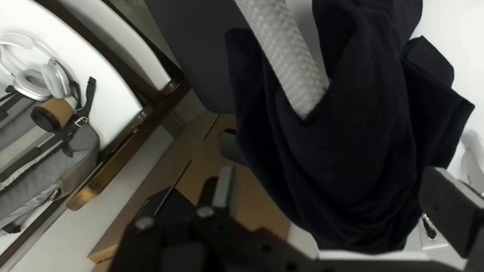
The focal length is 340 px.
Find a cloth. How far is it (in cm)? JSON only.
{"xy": [336, 163], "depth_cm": 17.9}
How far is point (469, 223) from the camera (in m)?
0.128
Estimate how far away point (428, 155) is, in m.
0.206
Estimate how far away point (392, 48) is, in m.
0.202
